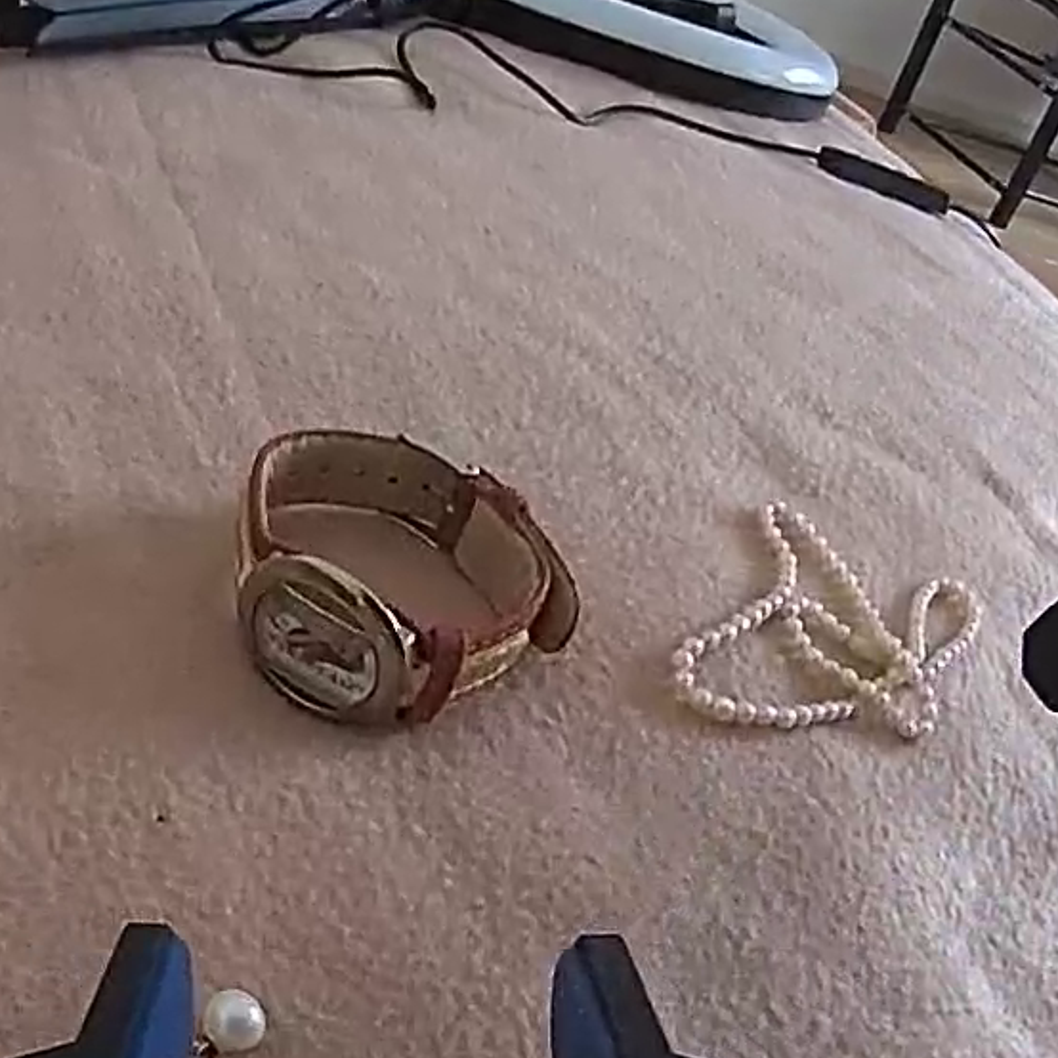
Planning a pinch grasp on the watch at x=331, y=644: how wide is it? -> Around 6.0cm, I'd say.
Which has more distance from the camera: the pearl at x=235, y=1024 or the watch at x=331, y=644? -> The watch is further away.
Based on this photo, what's the distance between the watch at x=331, y=644 and the pearl at x=235, y=1024? -> Looks like 6.7cm.
